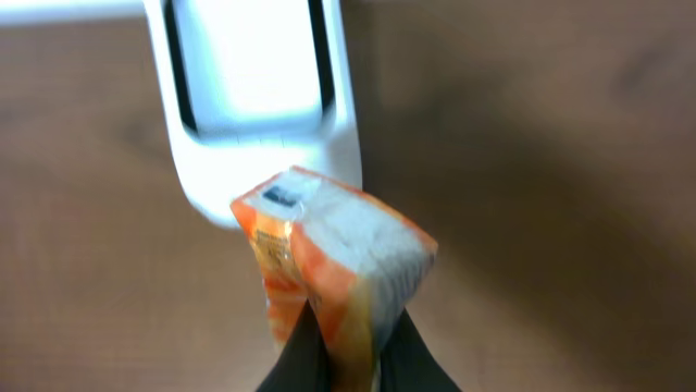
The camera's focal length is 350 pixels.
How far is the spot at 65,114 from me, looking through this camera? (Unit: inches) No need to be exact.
9 inches
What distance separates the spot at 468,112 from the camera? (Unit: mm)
227 millimetres
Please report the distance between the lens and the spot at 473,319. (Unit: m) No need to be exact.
0.20 metres
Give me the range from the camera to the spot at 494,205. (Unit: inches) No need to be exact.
8 inches
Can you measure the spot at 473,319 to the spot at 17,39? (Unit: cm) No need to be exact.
36 centimetres
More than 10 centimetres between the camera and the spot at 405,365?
no
